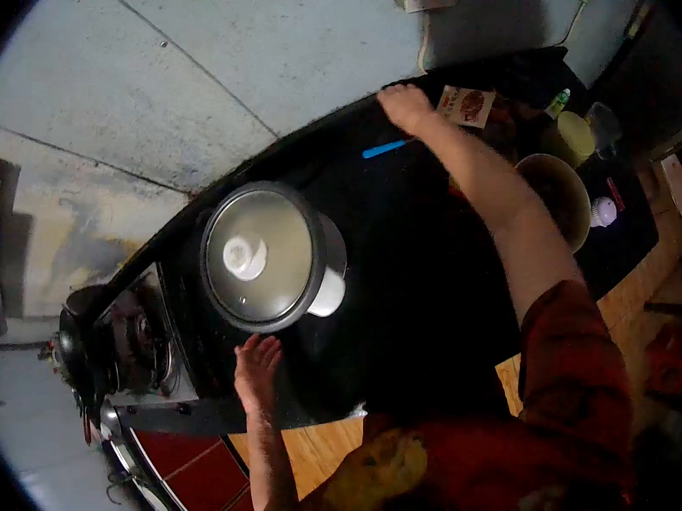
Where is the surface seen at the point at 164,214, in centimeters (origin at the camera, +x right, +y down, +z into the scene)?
(-42.1, -9.6, 51.8)

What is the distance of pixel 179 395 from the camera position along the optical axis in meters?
0.46

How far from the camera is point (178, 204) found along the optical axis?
1.708ft

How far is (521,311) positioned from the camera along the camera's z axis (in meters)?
0.19

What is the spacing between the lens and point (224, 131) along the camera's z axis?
1.284 feet

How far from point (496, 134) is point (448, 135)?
203 mm

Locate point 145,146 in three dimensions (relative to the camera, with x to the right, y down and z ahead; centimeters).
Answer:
(-31.8, -17.6, 31.1)

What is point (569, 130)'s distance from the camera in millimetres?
300

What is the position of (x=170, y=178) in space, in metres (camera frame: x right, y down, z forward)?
(-0.342, -0.151, 0.427)

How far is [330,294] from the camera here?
32.7 cm

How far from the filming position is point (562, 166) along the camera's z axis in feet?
0.93

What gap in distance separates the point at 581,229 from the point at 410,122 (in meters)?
0.33

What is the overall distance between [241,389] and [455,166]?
442 mm

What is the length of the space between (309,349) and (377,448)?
239mm

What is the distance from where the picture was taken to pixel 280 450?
0.34 m

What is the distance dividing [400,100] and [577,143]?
1.157 feet

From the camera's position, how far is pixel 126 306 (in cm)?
48.1
